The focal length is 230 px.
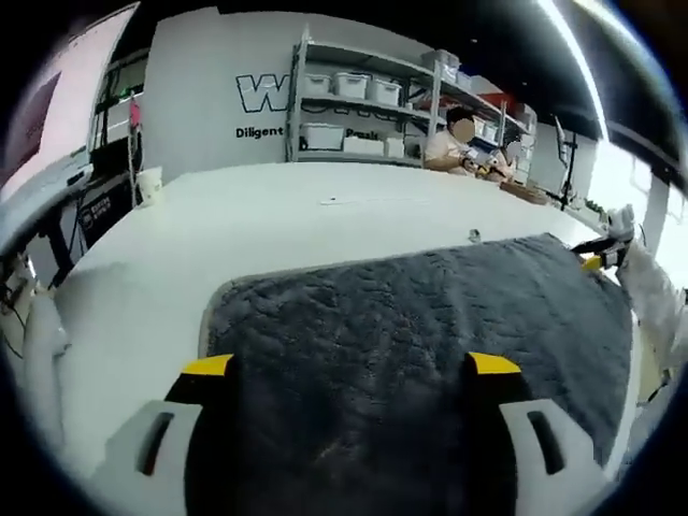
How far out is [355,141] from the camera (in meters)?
2.17

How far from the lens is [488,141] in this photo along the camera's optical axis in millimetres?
2583

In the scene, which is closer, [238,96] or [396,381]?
[396,381]

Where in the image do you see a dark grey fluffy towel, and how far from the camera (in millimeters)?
(430, 323), 164 millimeters

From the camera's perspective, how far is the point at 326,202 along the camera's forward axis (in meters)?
0.41

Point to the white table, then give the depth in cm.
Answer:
[270, 226], 29.7 cm

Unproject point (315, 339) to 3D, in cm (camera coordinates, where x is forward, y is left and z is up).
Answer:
(14.3, 2.2, -5.4)

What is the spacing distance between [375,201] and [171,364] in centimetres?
42.3

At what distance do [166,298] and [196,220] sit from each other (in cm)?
19.5

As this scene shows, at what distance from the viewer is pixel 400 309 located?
0.578 feet

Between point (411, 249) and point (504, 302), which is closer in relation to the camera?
point (504, 302)

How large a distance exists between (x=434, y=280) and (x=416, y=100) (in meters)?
3.33

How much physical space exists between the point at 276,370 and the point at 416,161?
263.7cm

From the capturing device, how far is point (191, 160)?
74.11 inches

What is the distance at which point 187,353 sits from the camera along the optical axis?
0.376 ft

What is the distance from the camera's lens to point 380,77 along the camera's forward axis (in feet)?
7.32

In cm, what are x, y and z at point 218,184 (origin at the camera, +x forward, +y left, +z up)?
(52.3, 35.2, 19.9)

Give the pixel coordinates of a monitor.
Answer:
[58, 108]

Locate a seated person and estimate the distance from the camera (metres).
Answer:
[458,145], 1.459 metres

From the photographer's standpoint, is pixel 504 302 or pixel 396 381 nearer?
pixel 396 381

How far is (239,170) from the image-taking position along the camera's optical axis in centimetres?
69.9
